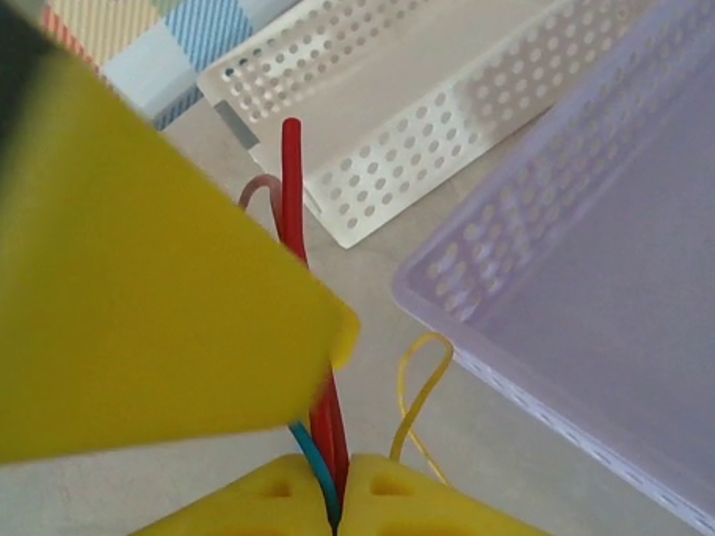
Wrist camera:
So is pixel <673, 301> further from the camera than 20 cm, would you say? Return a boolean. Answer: true
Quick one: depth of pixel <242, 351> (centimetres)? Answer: approx. 5.8 cm
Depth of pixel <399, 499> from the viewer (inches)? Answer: approx. 3.0 in
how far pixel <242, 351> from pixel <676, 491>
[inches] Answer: approx. 8.0 in
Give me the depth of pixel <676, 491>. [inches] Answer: approx. 8.3 in
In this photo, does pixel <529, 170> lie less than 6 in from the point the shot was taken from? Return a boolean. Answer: false
